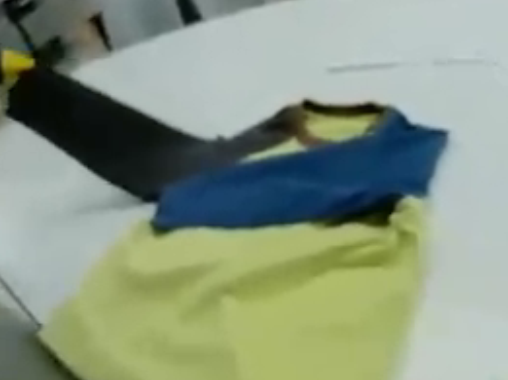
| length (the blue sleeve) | 13.2 inches |
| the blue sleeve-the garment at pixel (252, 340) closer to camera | the garment |
